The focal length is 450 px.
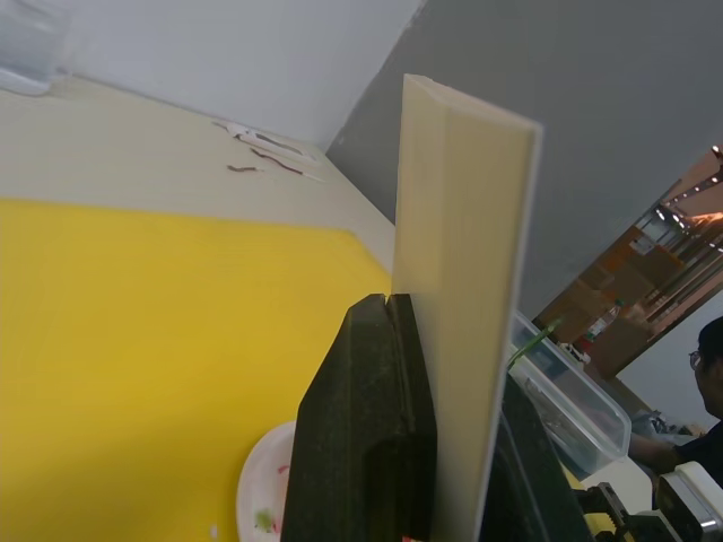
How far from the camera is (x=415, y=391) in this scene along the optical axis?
0.06 m

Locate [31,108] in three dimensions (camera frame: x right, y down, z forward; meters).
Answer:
(-0.312, -0.154, 0.419)

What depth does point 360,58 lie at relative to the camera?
83.2 centimetres

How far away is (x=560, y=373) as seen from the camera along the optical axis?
0.60 m

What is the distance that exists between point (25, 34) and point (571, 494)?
558 mm

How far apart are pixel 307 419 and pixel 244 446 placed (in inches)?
8.43

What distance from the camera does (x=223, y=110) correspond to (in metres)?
0.71

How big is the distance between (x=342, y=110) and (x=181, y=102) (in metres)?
0.35

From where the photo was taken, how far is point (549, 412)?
48.0 centimetres

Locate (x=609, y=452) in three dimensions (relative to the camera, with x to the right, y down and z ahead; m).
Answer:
(0.258, 0.188, 0.454)

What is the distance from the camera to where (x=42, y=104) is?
1.434 feet

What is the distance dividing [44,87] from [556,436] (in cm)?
64.5

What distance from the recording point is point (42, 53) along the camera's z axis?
0.43 metres

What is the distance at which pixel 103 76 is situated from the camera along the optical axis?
1.796 feet

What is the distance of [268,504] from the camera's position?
0.21 meters

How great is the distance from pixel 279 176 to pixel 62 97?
0.28 m

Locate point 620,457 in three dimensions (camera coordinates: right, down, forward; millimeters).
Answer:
(269, 193, 452)

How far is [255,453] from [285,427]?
0.02m
